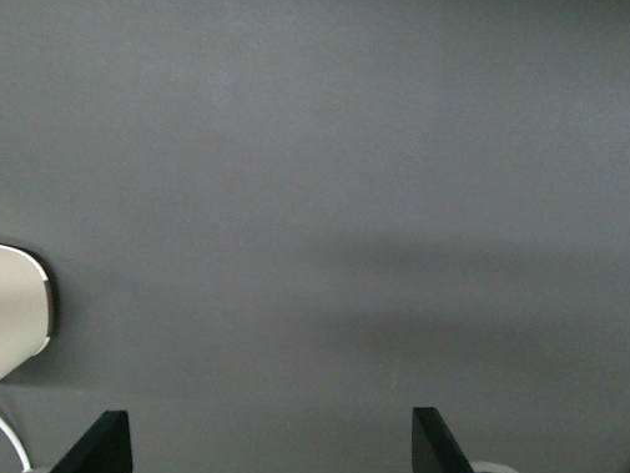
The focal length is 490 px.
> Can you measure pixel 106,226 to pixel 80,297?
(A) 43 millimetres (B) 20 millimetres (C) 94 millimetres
(C) 94 millimetres
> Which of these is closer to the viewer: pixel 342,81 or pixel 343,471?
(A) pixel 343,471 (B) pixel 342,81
(B) pixel 342,81
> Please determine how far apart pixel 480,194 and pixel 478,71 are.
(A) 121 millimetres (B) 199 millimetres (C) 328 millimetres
(A) 121 millimetres
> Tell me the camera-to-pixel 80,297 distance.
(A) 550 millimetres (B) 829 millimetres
(A) 550 millimetres
